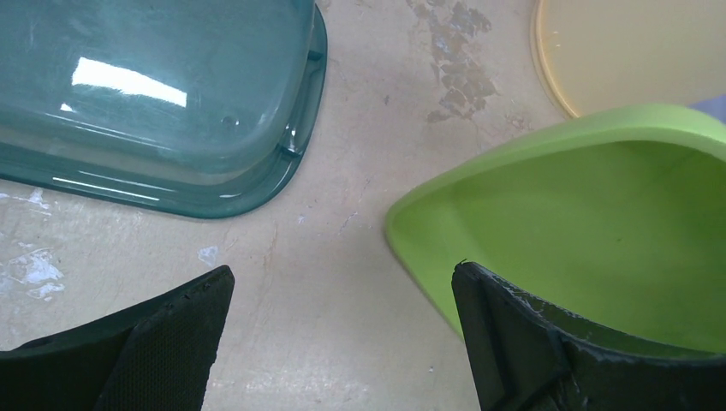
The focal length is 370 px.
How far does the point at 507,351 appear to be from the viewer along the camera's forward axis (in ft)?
0.320

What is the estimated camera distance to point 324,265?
347mm

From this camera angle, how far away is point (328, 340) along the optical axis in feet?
1.126

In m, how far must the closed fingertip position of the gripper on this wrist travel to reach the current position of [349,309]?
0.219

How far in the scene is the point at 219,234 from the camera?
310mm

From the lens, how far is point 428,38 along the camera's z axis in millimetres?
421

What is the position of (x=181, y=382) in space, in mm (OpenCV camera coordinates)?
(-53, 49, 103)

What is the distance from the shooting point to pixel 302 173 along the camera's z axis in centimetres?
34.5

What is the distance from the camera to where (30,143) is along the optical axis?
0.259 meters

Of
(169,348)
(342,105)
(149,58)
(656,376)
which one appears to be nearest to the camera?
(656,376)

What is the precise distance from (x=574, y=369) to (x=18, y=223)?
0.341m

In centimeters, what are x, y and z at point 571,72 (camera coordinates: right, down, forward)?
(25.7, -17.3, 46.2)

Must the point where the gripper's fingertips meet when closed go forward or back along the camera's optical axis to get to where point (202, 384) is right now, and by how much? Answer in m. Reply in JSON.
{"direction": "back", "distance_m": 0.030}

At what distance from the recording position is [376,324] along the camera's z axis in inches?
14.37

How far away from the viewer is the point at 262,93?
0.328m

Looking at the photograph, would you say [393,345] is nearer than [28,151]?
No

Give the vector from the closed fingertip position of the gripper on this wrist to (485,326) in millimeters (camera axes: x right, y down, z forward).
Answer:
(44, 11, -35)

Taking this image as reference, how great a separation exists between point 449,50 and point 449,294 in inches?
11.03

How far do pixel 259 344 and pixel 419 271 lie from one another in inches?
6.53

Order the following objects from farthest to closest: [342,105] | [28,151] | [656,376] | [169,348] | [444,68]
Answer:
1. [444,68]
2. [342,105]
3. [28,151]
4. [169,348]
5. [656,376]

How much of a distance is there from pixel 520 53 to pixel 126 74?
17.75 inches

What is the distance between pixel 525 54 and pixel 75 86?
49.3 cm

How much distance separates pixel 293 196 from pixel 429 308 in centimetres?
18.6

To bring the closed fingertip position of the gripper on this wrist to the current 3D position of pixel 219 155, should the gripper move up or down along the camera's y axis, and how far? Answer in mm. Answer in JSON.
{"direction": "up", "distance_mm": 68}

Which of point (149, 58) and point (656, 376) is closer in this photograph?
point (656, 376)

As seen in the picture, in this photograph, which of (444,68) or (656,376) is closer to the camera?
(656,376)

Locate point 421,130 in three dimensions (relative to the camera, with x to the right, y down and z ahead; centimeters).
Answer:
(5.9, -8.6, 40.6)
